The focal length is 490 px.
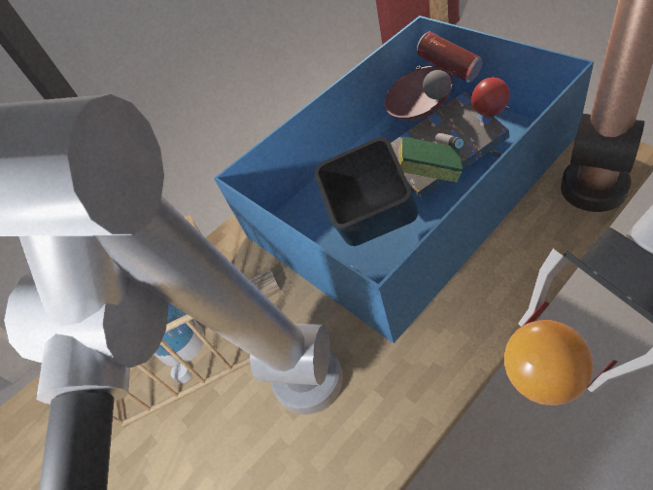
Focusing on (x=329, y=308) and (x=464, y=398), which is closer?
(x=464, y=398)

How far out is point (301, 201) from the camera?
1.06m

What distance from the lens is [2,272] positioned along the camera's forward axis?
209.4 cm

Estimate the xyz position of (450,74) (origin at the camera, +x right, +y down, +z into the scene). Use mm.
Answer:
(260, -357, 1020)

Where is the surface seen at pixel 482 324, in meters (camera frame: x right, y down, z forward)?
(0.255, 0.129, 0.794)

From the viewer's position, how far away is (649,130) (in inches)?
69.81

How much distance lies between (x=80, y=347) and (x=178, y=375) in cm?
47.6

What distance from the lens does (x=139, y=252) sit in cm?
36.6

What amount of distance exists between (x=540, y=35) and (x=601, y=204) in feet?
5.82

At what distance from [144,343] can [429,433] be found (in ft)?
1.49

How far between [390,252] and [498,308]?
0.22 meters

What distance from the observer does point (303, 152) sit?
1032mm

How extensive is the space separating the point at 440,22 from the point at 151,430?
0.98 metres

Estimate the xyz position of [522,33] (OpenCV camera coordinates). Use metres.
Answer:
(0.940, -1.013, 2.321)

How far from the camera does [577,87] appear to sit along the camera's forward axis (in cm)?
87.1

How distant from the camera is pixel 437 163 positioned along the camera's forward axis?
88.0cm

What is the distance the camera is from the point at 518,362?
1.388 feet

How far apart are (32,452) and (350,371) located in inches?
21.38

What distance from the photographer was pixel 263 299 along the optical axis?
553 millimetres
